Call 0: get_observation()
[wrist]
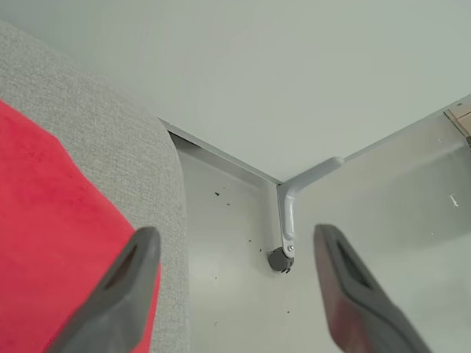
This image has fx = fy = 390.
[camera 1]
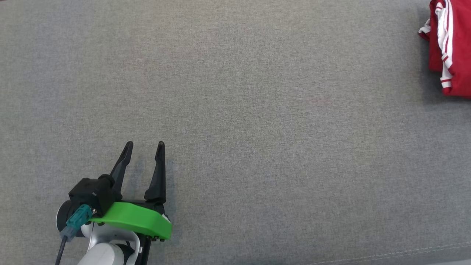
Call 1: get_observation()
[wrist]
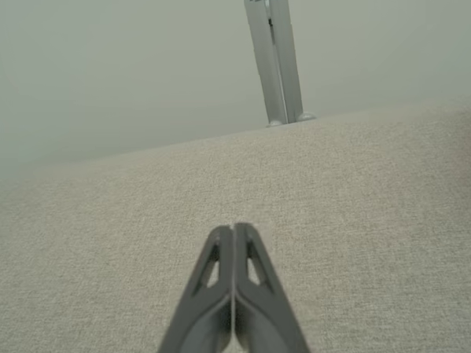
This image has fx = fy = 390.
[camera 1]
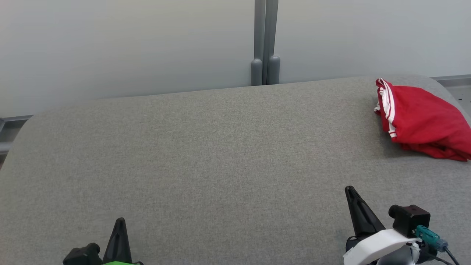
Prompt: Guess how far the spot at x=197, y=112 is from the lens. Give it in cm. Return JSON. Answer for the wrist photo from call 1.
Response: {"value_cm": 81.2}

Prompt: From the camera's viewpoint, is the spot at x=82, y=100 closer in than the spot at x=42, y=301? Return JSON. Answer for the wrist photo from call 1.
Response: {"value": false}

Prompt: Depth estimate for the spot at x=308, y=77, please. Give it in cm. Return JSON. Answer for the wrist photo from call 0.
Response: {"value_cm": 74.3}

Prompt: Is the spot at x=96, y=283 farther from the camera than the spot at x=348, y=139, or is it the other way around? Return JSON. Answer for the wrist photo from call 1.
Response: {"value": "spot at x=348, y=139"}

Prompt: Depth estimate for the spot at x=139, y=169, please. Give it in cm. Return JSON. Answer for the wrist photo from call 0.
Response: {"value_cm": 32.5}

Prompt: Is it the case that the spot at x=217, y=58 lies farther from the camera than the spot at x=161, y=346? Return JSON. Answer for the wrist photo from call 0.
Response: {"value": true}

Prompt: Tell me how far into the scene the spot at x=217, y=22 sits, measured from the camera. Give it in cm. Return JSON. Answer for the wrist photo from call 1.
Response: {"value_cm": 72.3}

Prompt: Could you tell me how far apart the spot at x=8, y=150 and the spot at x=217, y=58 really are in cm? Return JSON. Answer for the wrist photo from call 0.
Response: {"value_cm": 52.3}

